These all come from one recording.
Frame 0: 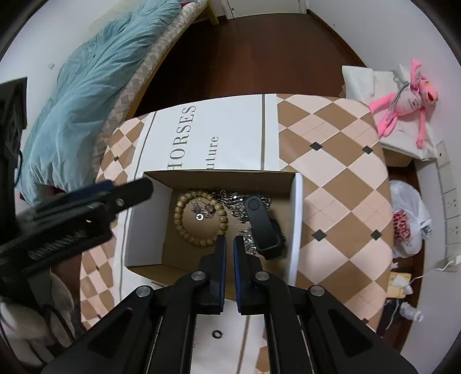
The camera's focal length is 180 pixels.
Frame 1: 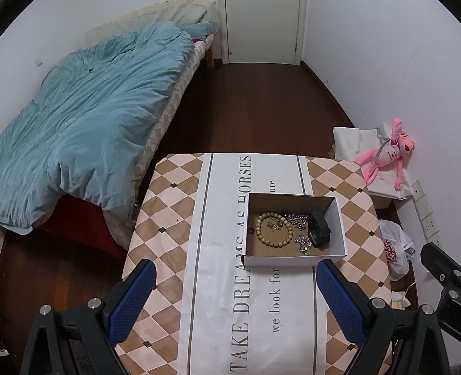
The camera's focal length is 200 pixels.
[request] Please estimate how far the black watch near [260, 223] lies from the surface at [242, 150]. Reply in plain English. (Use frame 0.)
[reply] It's about 0.124 m.
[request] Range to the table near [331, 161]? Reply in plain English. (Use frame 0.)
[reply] Somewhere near 0.207 m.
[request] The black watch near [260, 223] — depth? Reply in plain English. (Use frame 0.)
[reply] 0.161 m, roughly.
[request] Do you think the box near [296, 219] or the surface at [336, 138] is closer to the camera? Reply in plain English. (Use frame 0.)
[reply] Pretty sure it's the box near [296, 219].
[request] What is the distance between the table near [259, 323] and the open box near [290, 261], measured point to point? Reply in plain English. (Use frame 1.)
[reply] It's about 0.126 m.
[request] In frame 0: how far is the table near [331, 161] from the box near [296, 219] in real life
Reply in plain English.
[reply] Just about 0.127 m.
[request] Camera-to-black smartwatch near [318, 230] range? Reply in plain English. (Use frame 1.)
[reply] Its depth is about 0.341 m.
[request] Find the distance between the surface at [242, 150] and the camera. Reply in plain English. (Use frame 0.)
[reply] Roughly 0.247 m from the viewpoint.
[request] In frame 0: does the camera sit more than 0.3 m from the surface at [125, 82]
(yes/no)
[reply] Yes.
